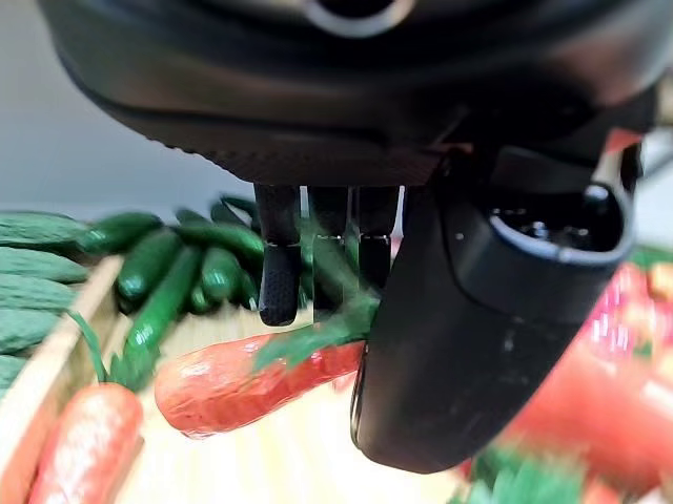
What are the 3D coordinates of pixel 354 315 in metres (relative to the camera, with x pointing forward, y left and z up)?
(0.107, -0.001, -0.017)

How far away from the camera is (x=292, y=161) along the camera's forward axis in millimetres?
71

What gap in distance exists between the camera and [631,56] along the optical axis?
40mm

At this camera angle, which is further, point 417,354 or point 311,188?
point 311,188

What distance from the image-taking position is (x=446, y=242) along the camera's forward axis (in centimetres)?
5.5

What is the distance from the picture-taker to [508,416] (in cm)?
7.1

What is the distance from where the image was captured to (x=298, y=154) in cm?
6.5

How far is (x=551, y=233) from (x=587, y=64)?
0.023m

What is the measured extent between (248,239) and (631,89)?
445 mm

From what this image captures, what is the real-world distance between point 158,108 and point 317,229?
0.292 ft

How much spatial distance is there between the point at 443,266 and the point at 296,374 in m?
0.065

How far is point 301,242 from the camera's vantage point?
136 millimetres

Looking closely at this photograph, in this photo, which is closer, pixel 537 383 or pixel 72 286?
pixel 537 383

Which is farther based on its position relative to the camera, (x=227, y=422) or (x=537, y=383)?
(x=227, y=422)

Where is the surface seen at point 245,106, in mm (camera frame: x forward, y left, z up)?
(48, 16, 24)

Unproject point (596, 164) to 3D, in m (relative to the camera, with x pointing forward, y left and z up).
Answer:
(0.052, -0.040, 0.017)

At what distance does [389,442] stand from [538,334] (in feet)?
0.170

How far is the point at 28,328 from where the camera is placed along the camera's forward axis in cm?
24.0

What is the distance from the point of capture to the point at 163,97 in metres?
0.047

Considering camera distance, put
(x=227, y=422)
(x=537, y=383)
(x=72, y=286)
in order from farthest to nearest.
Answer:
(x=72, y=286), (x=227, y=422), (x=537, y=383)

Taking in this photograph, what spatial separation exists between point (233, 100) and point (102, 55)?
0.017 meters

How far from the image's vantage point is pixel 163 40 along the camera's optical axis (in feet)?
0.129

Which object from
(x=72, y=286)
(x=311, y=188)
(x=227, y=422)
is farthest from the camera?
(x=72, y=286)
